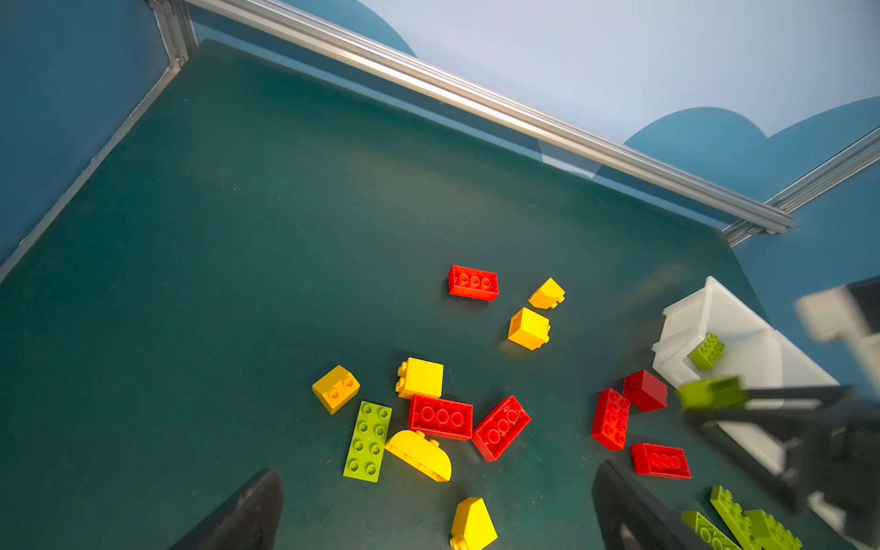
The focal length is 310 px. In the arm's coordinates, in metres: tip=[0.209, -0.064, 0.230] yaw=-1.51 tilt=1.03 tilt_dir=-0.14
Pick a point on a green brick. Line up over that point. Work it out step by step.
Green brick: at (374, 415)
Where the gripper would land: (352, 488)
Offset right in the picture ≈ 0.013 m
Offset up in the picture ≈ 0.057 m
Picture right, in the arm's axes = (cos(yaw), sin(yaw)) = (cos(-1.51), sin(-1.51)) = (0.061, -0.998)
Picture up, in the arm's axes = (-sin(yaw), cos(yaw)) = (0.998, 0.061)
Move = offset right × picture right + offset up × picture up = 0.013 × (0.061, -0.998) + 0.057 × (0.998, 0.061) = (0.058, -0.009) m
Goal = tip + move = (0.209, -0.064) + (0.058, -0.009) = (0.267, -0.073) m
Length of the move = √(0.058² + (-0.009)²) = 0.059 m
Lined up already (within 0.02 m)? 0.059 ≥ 0.02, so no
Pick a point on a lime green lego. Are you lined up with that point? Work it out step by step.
Lime green lego: at (707, 531)
Where the gripper would land: (352, 488)
Offset right in the picture ≈ 0.394 m
Offset up in the picture ≈ -0.041 m
Picture right, in the arm's axes = (cos(yaw), sin(yaw)) = (cos(-1.51), sin(-1.51)) = (0.061, -0.998)
Picture up, in the arm's axes = (-sin(yaw), cos(yaw)) = (0.998, 0.061)
Move = offset right × picture right + offset up × picture up = 0.394 × (0.061, -0.998) + (-0.041) × (0.998, 0.061) = (-0.017, -0.396) m
Goal = tip + move = (0.209, -0.064) + (-0.017, -0.396) = (0.192, -0.460) m
Length of the move = √((-0.017)² + (-0.396)²) = 0.396 m
Lined up (within 0.02 m)? 0.396 ≥ 0.02, so no
